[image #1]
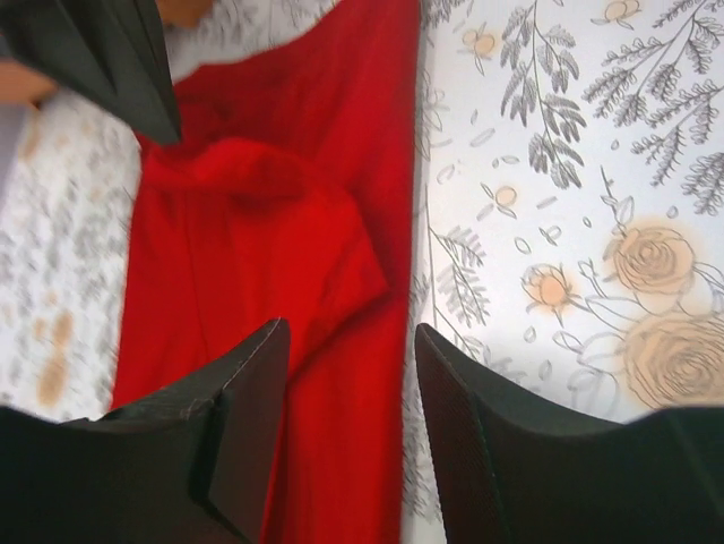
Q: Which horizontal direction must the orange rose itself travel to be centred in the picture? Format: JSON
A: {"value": "left"}
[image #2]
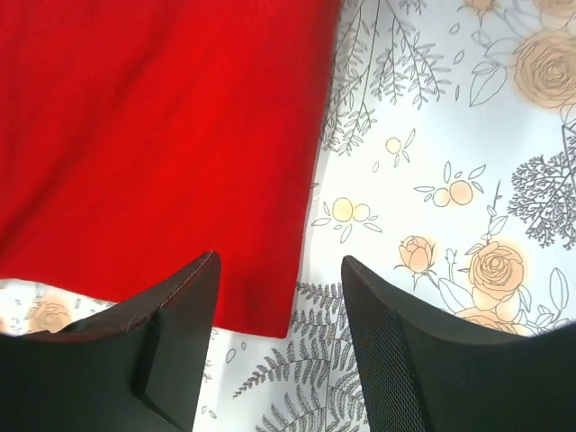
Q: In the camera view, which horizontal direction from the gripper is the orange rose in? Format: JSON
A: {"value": "right"}
